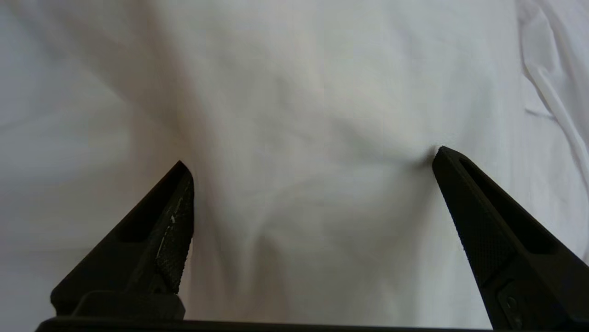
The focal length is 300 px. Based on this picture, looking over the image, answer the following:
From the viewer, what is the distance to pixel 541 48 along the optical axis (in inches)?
20.70

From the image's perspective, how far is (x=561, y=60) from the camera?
515mm

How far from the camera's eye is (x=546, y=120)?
0.490 m

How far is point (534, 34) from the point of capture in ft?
1.733

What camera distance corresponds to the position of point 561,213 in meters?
0.417

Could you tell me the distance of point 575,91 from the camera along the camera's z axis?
1.640 feet

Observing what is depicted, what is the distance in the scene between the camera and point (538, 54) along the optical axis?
52.6 centimetres

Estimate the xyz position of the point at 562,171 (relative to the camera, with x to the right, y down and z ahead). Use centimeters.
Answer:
(40.4, 0.3, 44.8)

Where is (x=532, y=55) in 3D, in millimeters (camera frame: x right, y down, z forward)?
(424, -204, 528)

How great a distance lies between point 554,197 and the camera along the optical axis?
0.416m

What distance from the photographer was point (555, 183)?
1.407 ft
